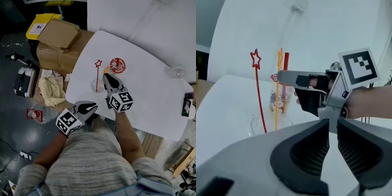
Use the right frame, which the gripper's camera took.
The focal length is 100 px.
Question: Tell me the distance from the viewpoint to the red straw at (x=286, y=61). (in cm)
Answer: Estimated at 29.6 cm.

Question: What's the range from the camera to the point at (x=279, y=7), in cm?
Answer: It's roughly 44.0 cm from the lens.

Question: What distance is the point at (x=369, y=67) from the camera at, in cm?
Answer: 12.8 cm from the camera.

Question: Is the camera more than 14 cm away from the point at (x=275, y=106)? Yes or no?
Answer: Yes

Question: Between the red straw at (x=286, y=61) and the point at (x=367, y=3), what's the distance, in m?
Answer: Around 1.208 m.

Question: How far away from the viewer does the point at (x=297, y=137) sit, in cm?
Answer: Its depth is about 8.4 cm.

